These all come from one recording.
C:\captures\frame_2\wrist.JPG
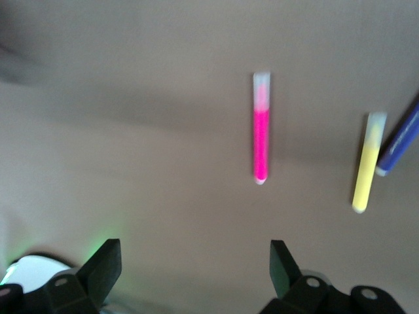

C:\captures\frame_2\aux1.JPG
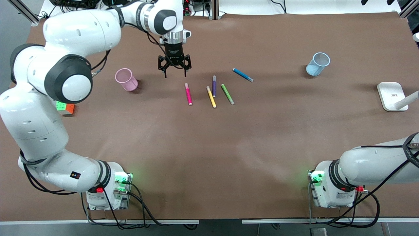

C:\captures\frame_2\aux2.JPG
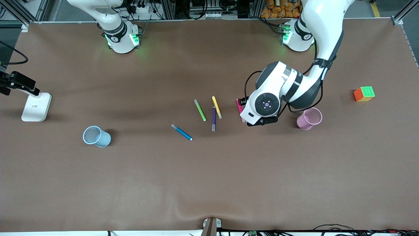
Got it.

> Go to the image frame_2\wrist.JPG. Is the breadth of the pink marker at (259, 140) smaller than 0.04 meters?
Yes.
